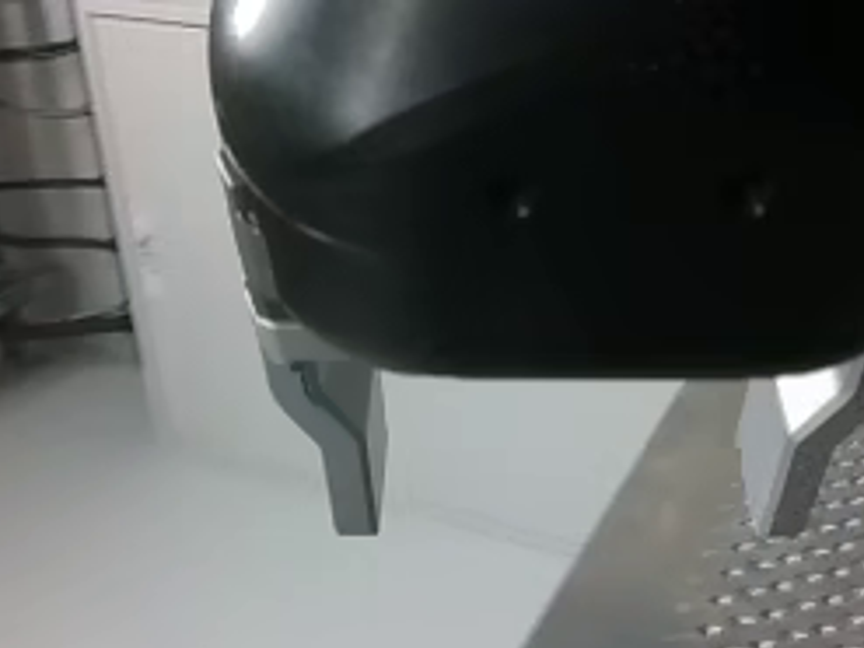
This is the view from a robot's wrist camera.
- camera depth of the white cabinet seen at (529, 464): 154 centimeters
